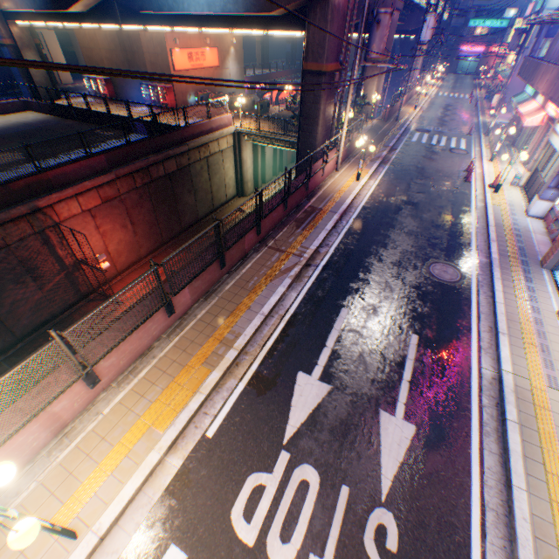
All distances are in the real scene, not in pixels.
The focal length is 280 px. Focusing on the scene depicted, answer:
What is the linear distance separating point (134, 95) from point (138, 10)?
1386 centimetres

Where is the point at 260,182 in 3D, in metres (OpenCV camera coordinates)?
(-1.96, -10.15, 29.14)

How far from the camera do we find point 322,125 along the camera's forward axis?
56.5 feet

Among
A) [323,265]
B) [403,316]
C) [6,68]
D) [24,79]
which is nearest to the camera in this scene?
[403,316]

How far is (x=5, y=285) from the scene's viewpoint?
512 inches

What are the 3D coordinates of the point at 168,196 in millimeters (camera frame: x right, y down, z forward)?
(-7913, -5927, 19859)

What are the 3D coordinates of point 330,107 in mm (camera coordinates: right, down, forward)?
(3182, -10689, 17406)

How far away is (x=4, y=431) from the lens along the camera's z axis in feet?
15.1

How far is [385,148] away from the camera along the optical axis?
21172mm

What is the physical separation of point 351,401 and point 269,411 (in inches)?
77.7

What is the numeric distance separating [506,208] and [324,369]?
44.9 ft

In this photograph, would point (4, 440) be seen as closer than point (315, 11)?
Yes

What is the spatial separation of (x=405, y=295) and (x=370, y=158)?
13.4 m

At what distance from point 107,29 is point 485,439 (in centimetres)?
3968

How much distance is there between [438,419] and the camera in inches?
253

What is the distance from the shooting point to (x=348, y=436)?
610 cm

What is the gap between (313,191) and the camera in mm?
14859

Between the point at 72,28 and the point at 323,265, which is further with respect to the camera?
the point at 72,28

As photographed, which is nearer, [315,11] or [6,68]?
[315,11]

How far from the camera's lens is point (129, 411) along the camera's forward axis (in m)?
6.15

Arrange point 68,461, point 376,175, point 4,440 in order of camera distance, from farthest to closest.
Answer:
point 376,175
point 68,461
point 4,440

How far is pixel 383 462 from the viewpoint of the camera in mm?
5742

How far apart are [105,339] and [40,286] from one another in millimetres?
11568
